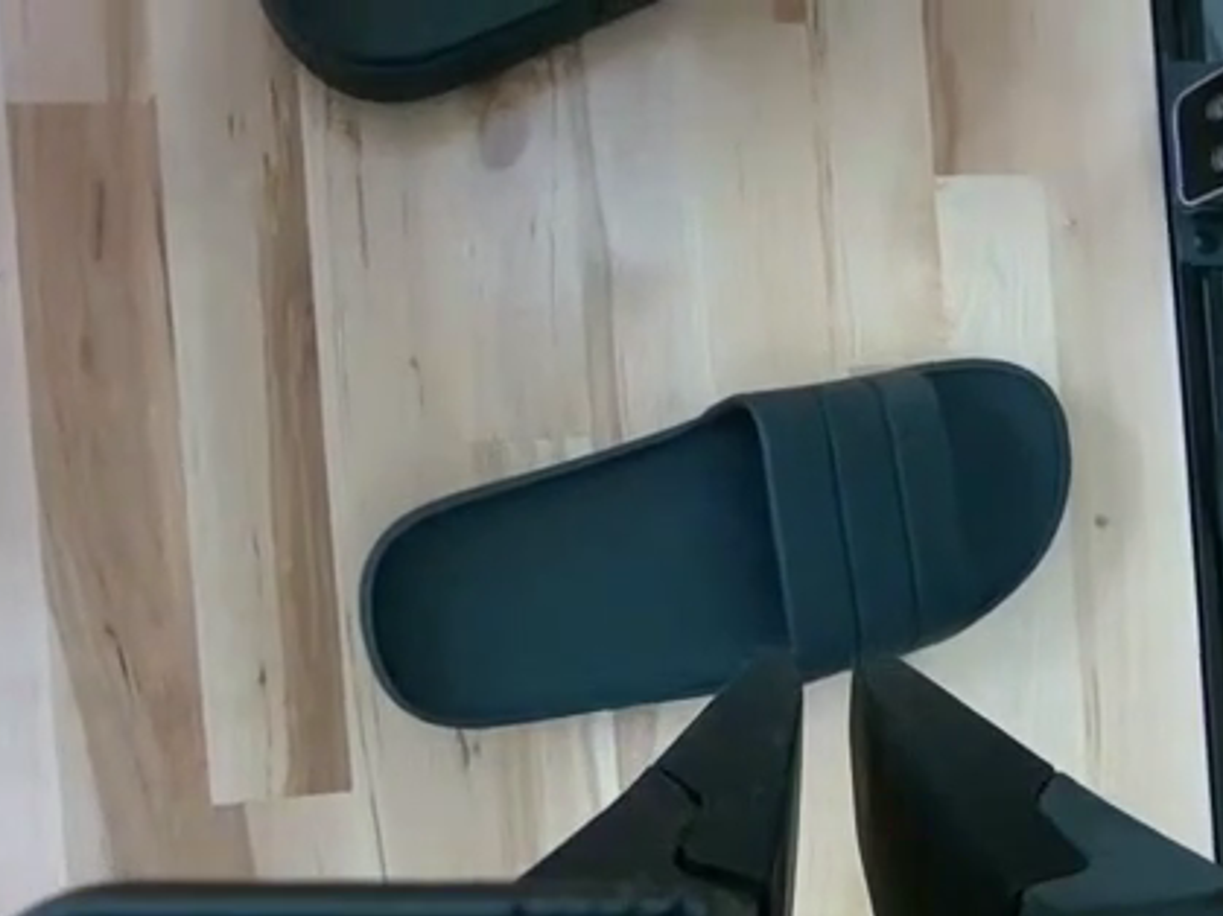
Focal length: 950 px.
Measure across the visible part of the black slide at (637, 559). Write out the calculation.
Actual size: about 23.7 cm
Edge pixels: (364, 605), (1066, 488)
Size in pixels = sqrt((1066 - 364)^2 + (605 - 488)^2) = 712 px
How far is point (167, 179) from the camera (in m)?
0.307
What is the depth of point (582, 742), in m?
0.329
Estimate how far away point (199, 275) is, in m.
0.309
